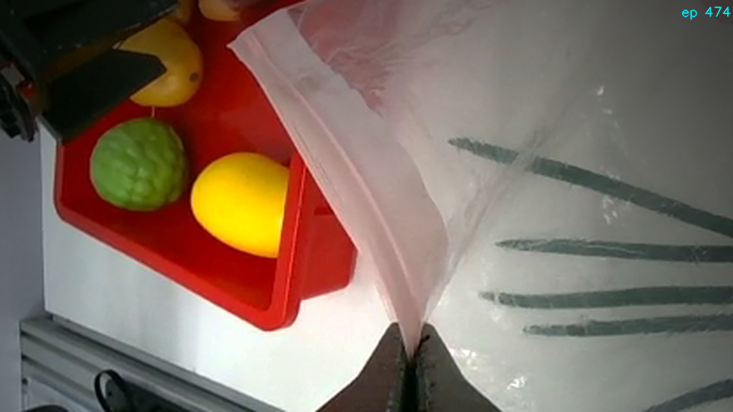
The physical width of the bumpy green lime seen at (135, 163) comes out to 7cm.
